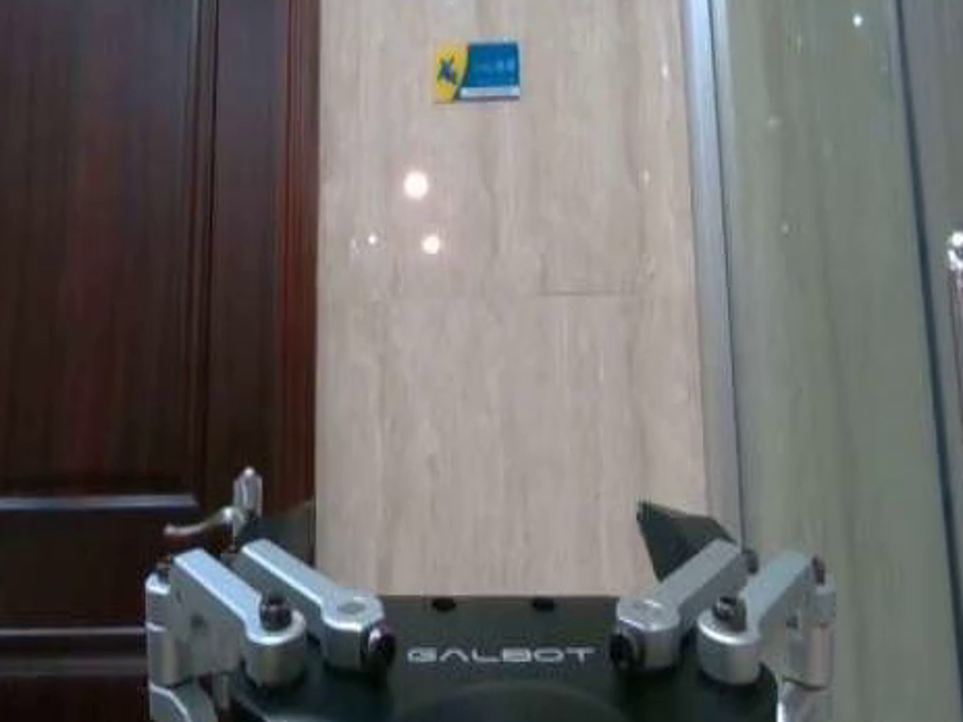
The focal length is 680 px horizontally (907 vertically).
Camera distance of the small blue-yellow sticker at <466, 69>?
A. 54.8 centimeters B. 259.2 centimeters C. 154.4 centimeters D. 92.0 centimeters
D
